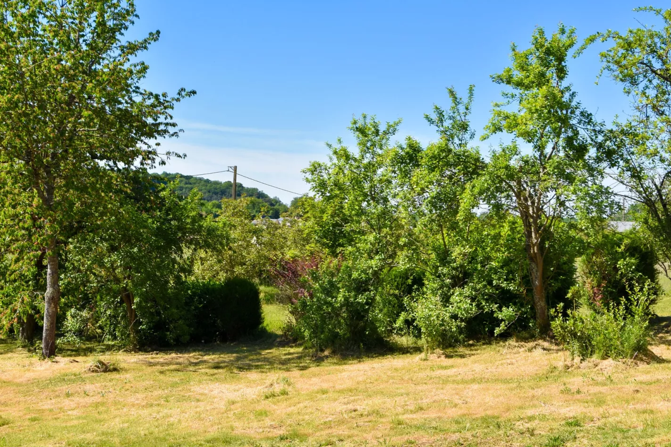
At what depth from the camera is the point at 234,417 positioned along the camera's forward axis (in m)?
8.68

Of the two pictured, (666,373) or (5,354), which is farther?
(5,354)

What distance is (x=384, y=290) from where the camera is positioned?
15.1 m

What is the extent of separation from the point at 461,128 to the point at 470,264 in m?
3.40

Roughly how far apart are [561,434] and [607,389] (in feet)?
8.87

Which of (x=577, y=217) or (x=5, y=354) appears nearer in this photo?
(x=577, y=217)

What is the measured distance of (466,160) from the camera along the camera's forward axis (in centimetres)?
1362

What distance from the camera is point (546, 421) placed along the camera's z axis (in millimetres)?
6913

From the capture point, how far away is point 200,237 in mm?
17315

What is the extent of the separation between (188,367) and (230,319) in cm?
404

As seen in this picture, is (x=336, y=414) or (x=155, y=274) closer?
(x=336, y=414)

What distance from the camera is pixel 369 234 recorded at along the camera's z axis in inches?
629

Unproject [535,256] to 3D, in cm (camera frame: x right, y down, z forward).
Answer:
(470, 77, 1369)

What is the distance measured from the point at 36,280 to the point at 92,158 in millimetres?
4492

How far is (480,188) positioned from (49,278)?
10.8 metres

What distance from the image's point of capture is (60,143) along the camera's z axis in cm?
1379

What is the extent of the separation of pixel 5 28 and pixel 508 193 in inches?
469

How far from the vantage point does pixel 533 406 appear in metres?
7.89

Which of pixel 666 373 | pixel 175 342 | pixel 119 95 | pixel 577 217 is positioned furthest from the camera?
pixel 175 342

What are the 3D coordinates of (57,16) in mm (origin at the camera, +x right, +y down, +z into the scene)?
(-6550, -4880, 13923)

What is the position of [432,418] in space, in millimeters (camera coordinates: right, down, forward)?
(1273, 2571, 7632)

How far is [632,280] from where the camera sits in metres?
15.5

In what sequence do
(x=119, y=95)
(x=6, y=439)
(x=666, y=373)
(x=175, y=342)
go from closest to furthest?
(x=6, y=439)
(x=666, y=373)
(x=119, y=95)
(x=175, y=342)
